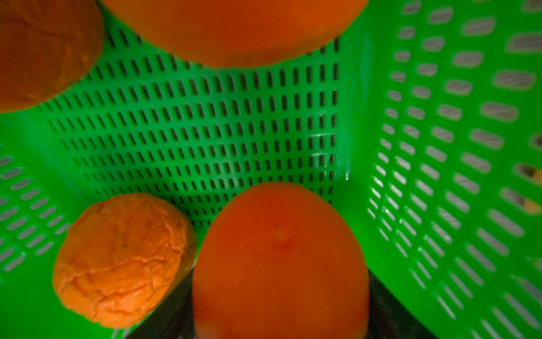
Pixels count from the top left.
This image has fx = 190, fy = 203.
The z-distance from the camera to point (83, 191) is 0.132 m.
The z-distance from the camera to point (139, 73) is 0.094 m.
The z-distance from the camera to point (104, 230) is 0.096 m.
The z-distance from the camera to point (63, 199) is 0.128 m.
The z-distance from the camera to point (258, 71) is 0.091 m.
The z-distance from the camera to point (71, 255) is 0.089 m.
